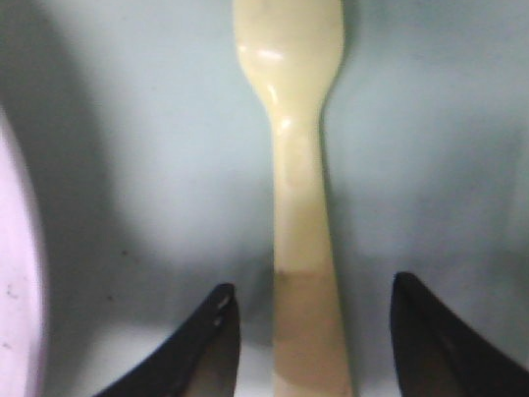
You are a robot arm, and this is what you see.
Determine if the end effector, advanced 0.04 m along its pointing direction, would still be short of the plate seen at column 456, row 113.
nope

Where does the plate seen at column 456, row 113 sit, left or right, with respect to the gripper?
right

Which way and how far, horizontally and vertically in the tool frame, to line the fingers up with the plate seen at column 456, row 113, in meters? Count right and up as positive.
(0.035, 0.043)

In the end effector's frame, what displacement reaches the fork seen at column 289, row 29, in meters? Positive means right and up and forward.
(-0.009, 0.064, 0.025)

